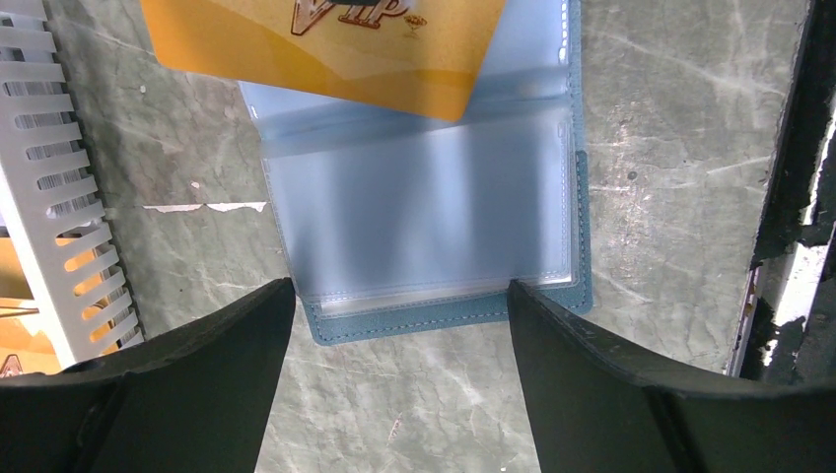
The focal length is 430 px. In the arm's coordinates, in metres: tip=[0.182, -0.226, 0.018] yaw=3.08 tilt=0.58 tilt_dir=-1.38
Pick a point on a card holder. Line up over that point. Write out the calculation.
Card holder: at (431, 207)
Where the gripper would land: (399, 288)
Error right in the image ≈ 0.011 m
Error up in the image ≈ 0.030 m
Image right, in the arm's axes = (cos(yaw), sin(yaw)) = (cos(3.08), sin(3.08)) = (-0.998, 0.062)
Image up, in the arm's axes = (-sin(yaw), cos(yaw)) = (-0.062, -0.998)
Move = error right * image right + error up * image up = 0.011 * (-0.998, 0.062) + 0.030 * (-0.062, -0.998) = (-0.013, -0.029) m
Goal = tip + move = (0.182, -0.226) + (-0.013, -0.029) = (0.169, -0.255) m
Length of the move = sqrt((-0.013)^2 + (-0.029)^2) = 0.032 m
Lined up before moving (within 0.02 m)? 0.032 >= 0.02, so no
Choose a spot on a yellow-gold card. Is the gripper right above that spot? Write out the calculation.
Yellow-gold card: at (390, 54)
Where the gripper would land: (399, 288)
Error right in the image ≈ 0.001 m
Error up in the image ≈ 0.074 m
Image right, in the arm's axes = (cos(yaw), sin(yaw)) = (cos(3.08), sin(3.08)) = (-0.998, 0.062)
Image up, in the arm's axes = (-sin(yaw), cos(yaw)) = (-0.062, -0.998)
Move = error right * image right + error up * image up = 0.001 * (-0.998, 0.062) + 0.074 * (-0.062, -0.998) = (-0.006, -0.074) m
Goal = tip + move = (0.182, -0.226) + (-0.006, -0.074) = (0.176, -0.300) m
Length of the move = sqrt((-0.006)^2 + (-0.074)^2) = 0.074 m
Lined up (within 0.02 m)? 0.074 >= 0.02, so no
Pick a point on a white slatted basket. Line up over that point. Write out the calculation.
White slatted basket: at (50, 206)
Where the gripper would land: (399, 288)
Error right in the image ≈ -0.113 m
Error up in the image ≈ 0.029 m
Image right, in the arm's axes = (cos(yaw), sin(yaw)) = (cos(3.08), sin(3.08)) = (-0.998, 0.062)
Image up, in the arm's axes = (-sin(yaw), cos(yaw)) = (-0.062, -0.998)
Move = error right * image right + error up * image up = -0.113 * (-0.998, 0.062) + 0.029 * (-0.062, -0.998) = (0.111, -0.036) m
Goal = tip + move = (0.182, -0.226) + (0.111, -0.036) = (0.293, -0.262) m
Length of the move = sqrt(0.111^2 + (-0.036)^2) = 0.117 m
Lined up before moving (within 0.02 m)? 0.117 >= 0.02, so no
